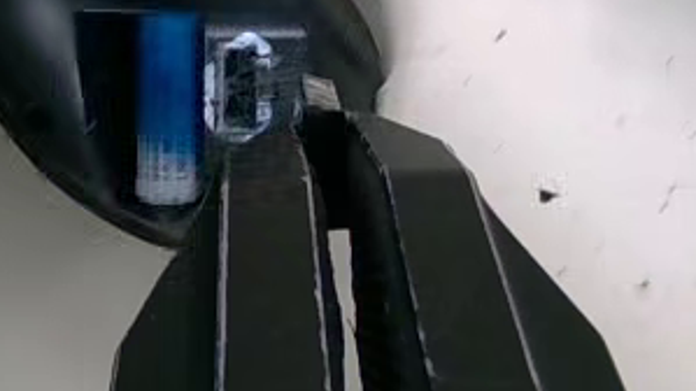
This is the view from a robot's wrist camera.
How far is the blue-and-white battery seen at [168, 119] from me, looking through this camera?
approximately 5.9 in
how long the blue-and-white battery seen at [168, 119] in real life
approximately 1.3 in
